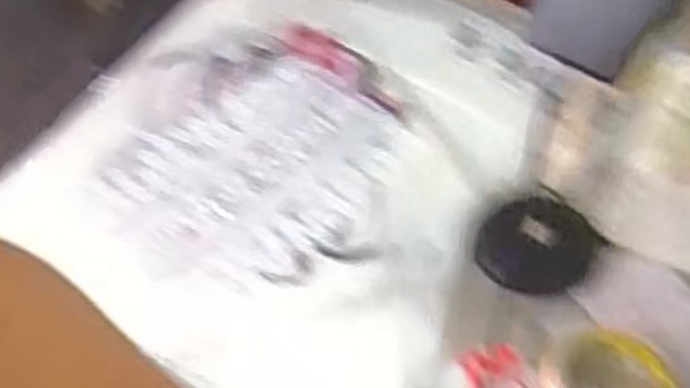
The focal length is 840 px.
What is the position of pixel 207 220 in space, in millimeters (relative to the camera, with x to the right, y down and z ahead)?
(-126, 24, 752)

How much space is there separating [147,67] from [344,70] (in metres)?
0.214

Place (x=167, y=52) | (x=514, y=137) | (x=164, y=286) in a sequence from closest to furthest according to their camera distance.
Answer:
(x=164, y=286), (x=514, y=137), (x=167, y=52)

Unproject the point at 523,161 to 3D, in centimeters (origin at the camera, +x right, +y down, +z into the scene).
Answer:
(16.4, -2.9, 82.6)

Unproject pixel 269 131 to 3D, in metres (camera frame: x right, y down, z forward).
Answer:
(-0.078, -0.062, 0.844)

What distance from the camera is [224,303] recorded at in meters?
0.704

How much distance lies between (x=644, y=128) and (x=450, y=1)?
34.0cm

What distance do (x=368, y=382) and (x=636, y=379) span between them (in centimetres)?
20.6

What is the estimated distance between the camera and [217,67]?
35.56 inches

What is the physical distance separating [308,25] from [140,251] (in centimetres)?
37.3

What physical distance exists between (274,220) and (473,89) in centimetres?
28.7

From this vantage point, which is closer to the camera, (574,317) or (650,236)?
(574,317)

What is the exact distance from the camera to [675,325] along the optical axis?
734 mm

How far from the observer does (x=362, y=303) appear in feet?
2.321

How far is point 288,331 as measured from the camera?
27.72 inches

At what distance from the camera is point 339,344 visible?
2.306ft

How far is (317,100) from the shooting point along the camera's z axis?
0.883 metres

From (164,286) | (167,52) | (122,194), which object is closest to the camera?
(164,286)

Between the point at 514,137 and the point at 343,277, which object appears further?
the point at 514,137

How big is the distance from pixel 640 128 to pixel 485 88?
20.2 centimetres

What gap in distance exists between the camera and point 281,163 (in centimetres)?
81.1

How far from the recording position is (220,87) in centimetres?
88.4

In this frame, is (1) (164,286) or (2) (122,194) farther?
(2) (122,194)
